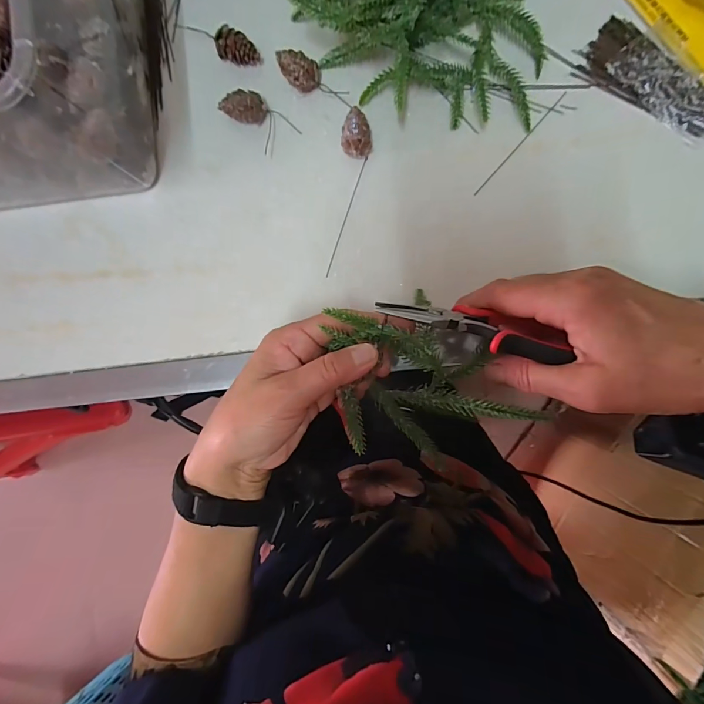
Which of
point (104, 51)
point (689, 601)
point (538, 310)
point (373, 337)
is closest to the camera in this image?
point (538, 310)

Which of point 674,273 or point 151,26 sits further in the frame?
point 151,26

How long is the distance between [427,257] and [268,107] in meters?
0.179

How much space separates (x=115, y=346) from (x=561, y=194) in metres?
0.377

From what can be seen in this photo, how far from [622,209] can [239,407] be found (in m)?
0.308

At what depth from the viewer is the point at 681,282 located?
0.942ft

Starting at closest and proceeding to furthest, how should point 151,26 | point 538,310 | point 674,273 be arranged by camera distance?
point 538,310 → point 674,273 → point 151,26

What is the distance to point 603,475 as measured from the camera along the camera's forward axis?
715 millimetres

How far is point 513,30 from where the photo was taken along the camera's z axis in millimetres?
287

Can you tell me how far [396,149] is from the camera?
308 millimetres

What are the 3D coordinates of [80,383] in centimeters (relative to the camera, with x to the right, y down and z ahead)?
(-23.5, 2.7, 32.3)

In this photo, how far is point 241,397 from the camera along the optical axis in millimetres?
219

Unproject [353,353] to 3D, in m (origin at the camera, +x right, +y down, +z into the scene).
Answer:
(0.001, 0.001, 0.221)

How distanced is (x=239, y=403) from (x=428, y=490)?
218mm

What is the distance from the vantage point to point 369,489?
364mm

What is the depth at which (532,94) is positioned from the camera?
0.973 feet

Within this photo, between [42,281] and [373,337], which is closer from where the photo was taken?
[373,337]

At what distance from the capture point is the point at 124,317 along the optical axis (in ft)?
1.047

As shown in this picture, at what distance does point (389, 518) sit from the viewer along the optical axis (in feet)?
1.014

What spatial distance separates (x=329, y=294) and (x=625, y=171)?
23.7 centimetres

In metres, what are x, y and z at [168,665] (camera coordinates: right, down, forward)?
(-0.126, 0.215, 0.258)

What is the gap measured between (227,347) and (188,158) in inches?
6.41

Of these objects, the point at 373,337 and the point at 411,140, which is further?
the point at 411,140
